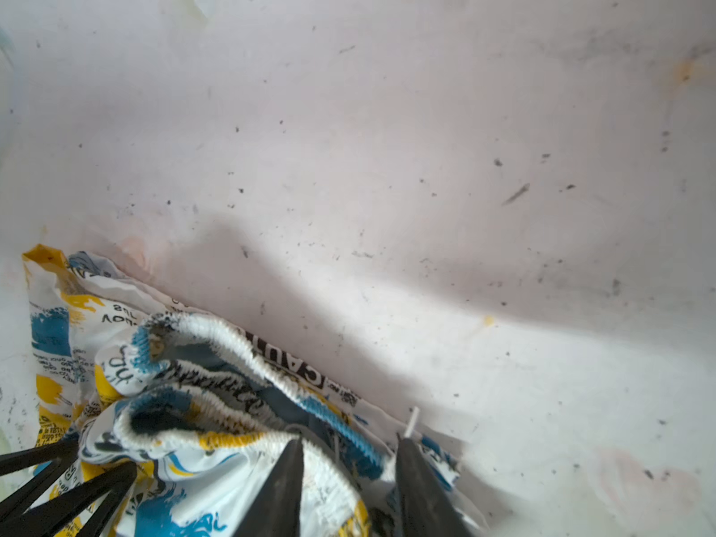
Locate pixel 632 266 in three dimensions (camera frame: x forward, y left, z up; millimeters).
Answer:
(116, -103, 1)

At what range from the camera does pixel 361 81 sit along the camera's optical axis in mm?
138

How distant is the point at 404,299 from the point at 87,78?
228 millimetres

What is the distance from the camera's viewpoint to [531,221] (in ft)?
0.407

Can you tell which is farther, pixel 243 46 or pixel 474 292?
pixel 243 46

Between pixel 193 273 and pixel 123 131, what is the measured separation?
9.1 cm

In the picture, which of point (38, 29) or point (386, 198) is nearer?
point (386, 198)

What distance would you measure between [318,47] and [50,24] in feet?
0.612

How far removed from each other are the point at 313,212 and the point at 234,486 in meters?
0.140

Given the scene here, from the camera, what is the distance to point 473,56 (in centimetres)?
12.5

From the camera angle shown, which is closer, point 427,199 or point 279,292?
point 427,199

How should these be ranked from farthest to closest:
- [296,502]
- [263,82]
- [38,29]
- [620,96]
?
[38,29]
[263,82]
[620,96]
[296,502]

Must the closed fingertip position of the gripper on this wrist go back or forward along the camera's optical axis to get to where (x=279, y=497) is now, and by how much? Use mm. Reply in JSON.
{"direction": "back", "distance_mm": 27}

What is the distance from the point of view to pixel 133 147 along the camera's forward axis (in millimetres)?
180

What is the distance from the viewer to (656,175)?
0.112 m

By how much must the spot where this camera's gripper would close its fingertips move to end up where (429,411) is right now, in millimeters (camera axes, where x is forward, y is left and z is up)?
(52, -38, -10)

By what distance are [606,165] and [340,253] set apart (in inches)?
4.32

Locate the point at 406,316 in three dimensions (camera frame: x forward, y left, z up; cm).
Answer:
(14.2, -2.2, -2.2)

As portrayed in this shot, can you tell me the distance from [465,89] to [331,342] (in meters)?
0.122

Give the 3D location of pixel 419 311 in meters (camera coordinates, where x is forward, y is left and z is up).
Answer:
(0.140, -0.028, -0.019)

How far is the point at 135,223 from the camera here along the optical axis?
18.6 cm

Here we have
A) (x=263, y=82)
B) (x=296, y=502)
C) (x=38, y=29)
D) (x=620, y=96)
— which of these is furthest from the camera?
(x=38, y=29)

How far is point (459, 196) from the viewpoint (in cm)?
13.1

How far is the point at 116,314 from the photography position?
0.565 feet

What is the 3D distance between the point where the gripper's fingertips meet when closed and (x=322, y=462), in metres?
0.046

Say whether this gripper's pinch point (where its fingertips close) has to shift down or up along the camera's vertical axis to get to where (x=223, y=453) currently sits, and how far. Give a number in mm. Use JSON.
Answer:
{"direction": "down", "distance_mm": 34}

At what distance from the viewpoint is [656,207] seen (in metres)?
0.112
